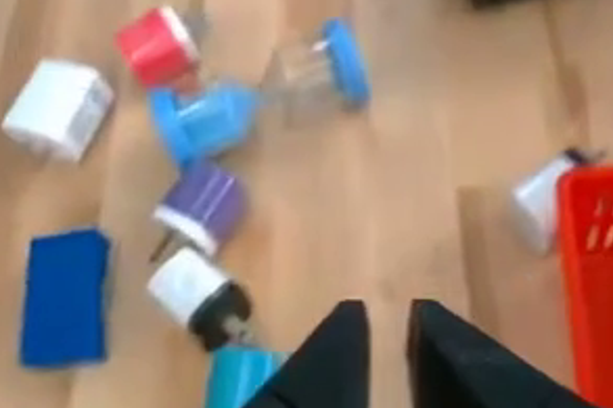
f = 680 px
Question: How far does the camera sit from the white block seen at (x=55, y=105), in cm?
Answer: Approximately 34.5 cm.

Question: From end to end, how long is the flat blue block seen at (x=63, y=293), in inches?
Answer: It's about 2.5 in long.

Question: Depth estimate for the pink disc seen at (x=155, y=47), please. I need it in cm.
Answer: Looks like 35.4 cm.

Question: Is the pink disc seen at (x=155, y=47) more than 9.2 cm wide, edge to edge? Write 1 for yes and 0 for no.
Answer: 0

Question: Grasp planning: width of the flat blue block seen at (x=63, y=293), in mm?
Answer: Close to 36 mm.

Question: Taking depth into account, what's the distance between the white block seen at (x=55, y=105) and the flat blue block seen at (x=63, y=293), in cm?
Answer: Just about 10.0 cm.

